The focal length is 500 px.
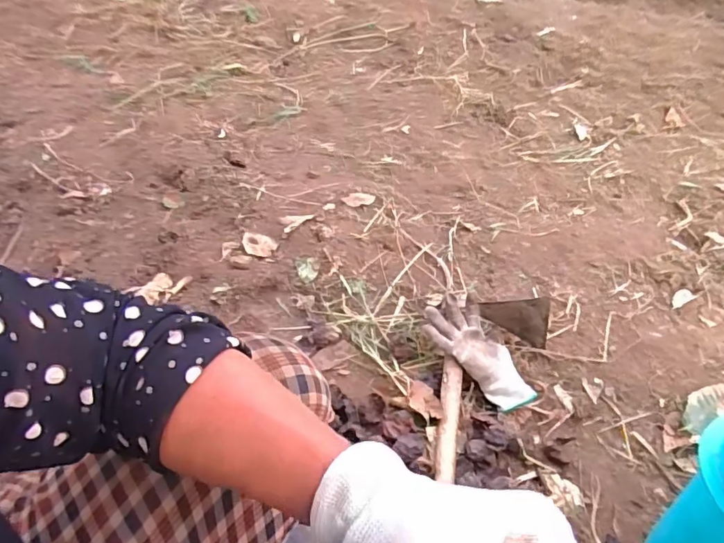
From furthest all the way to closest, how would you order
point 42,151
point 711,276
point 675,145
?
point 675,145 → point 42,151 → point 711,276

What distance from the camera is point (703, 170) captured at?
1410 mm

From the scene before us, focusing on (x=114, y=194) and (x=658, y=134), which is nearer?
(x=114, y=194)

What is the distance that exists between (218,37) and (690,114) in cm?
169.6

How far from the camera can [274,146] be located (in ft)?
4.574

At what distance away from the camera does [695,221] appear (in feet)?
3.968

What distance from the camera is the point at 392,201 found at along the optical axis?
3.917ft

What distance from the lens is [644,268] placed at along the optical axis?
1.063 m

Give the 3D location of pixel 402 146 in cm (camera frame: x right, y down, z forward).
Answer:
(11.5, -35.5, 141.9)

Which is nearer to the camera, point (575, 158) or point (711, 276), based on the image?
point (711, 276)

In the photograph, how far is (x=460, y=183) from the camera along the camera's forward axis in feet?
4.237

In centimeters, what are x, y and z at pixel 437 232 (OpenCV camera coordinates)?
(17.1, -8.9, 113.5)

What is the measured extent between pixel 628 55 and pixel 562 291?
4.549 ft

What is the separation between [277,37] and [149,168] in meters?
0.928

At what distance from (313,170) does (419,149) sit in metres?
0.314

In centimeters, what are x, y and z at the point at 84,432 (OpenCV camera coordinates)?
(-15.4, 9.0, 27.8)

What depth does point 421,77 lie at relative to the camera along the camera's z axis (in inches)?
68.25

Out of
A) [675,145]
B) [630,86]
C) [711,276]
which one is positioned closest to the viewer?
[711,276]

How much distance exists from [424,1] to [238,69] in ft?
3.195

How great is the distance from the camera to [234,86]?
1.662m

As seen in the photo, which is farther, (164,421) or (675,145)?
(675,145)

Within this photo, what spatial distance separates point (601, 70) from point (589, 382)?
1.385 metres

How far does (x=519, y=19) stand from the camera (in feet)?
6.755
